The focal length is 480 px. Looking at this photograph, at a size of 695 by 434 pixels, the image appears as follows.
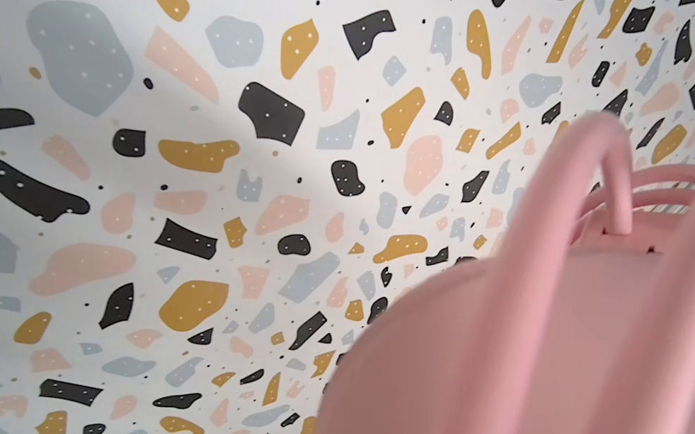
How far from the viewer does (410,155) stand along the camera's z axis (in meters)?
0.50

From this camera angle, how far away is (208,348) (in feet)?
1.66

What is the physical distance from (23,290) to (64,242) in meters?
0.05

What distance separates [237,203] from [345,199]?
0.11 metres

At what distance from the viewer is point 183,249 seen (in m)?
0.43

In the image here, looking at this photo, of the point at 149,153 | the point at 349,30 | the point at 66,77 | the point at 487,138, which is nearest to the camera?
the point at 66,77

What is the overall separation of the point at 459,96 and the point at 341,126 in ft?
0.43

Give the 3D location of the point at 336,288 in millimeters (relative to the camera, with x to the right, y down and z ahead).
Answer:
(-11, 80, 549)

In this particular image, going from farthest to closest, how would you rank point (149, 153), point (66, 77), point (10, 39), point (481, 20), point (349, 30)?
point (481, 20) → point (349, 30) → point (149, 153) → point (66, 77) → point (10, 39)

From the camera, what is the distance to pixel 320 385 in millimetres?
639

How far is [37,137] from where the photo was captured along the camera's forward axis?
33.6 cm

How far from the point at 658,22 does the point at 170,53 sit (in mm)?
534

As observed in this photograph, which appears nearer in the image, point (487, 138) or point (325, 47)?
point (325, 47)

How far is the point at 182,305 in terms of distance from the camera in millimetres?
460

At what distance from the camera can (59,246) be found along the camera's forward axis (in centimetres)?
37.7

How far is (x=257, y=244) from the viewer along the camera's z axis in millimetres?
464

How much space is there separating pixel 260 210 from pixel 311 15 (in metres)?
0.15

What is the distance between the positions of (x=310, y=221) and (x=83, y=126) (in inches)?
7.89

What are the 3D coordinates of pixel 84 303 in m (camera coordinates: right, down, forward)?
(-0.218, 0.071, 0.411)

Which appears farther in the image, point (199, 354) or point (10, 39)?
point (199, 354)

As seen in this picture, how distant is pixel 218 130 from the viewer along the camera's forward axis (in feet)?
1.28

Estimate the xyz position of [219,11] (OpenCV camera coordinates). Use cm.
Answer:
(-8.2, -12.1, 35.0)

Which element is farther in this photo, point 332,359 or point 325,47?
point 332,359
